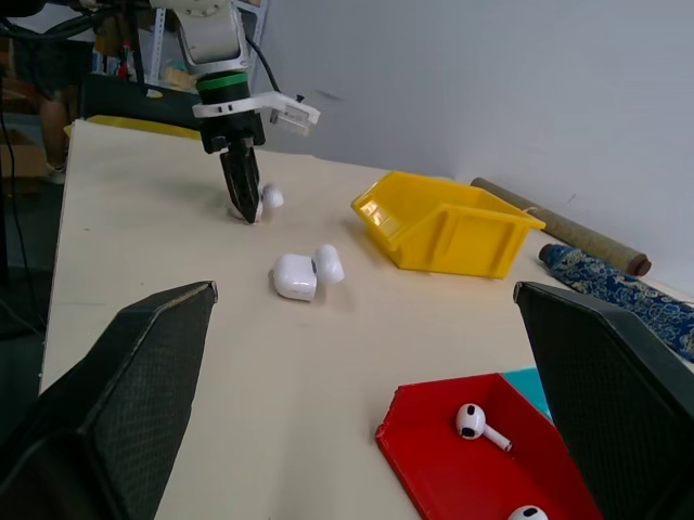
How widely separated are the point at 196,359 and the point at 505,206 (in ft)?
1.64

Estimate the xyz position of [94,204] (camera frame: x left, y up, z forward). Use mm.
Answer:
(230, 51, 398)

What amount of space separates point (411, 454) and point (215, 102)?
34.7 cm

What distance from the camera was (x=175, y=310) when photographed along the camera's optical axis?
7.8cm

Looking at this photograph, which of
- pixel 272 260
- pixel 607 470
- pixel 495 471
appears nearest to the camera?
pixel 607 470

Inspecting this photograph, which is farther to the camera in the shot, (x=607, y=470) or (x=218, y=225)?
(x=218, y=225)

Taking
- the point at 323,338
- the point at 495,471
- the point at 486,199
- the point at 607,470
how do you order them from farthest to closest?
1. the point at 486,199
2. the point at 323,338
3. the point at 495,471
4. the point at 607,470

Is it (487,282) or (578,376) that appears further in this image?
(487,282)

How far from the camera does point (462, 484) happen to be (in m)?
0.21

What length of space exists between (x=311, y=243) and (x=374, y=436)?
25.4 cm

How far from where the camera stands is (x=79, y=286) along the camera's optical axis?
278mm

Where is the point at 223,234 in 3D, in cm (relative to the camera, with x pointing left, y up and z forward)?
(11.3, 2.3, 41.2)

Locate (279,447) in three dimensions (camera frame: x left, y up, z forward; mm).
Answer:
(30, -90, 203)

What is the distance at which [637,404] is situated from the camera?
62 millimetres

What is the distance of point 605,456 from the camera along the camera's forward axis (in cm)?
6.8

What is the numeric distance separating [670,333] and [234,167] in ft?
1.61

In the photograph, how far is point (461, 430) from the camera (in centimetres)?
24.1

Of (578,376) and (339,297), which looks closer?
(578,376)

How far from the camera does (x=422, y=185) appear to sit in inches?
20.86

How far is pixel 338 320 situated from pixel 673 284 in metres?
0.65

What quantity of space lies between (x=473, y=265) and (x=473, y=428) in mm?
264

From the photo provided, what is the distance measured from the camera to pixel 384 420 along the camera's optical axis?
227 mm

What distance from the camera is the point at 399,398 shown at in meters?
0.23
